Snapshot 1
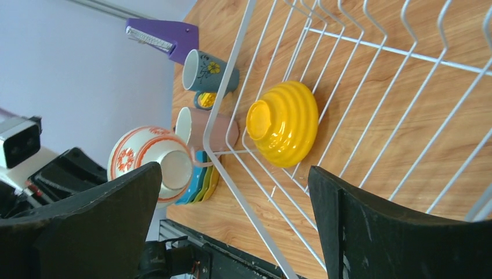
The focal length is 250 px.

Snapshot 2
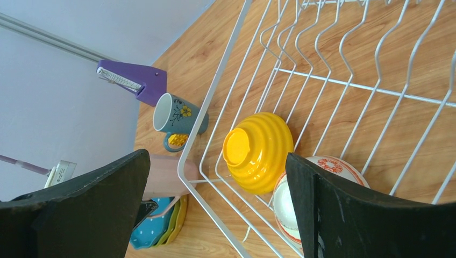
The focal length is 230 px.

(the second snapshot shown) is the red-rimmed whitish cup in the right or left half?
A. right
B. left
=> A
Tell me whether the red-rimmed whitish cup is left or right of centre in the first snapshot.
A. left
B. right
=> A
